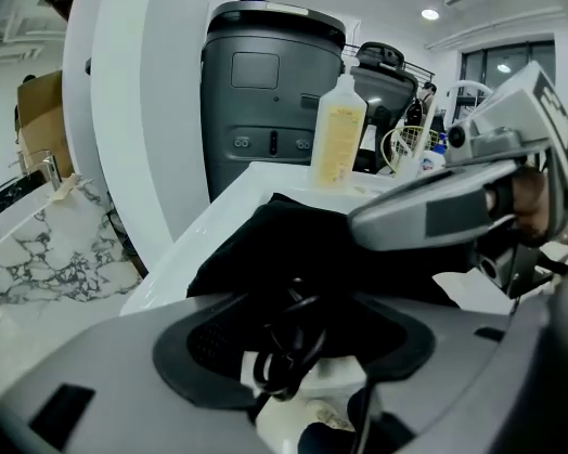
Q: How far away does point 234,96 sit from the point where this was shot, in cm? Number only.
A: 44.7
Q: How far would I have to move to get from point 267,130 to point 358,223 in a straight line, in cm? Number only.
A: 56.3
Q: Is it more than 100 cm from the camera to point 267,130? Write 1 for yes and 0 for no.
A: 0
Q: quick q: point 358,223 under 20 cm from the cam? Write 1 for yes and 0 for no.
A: 1
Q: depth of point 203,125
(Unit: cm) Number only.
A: 50.0
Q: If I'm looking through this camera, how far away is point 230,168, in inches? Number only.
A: 23.2
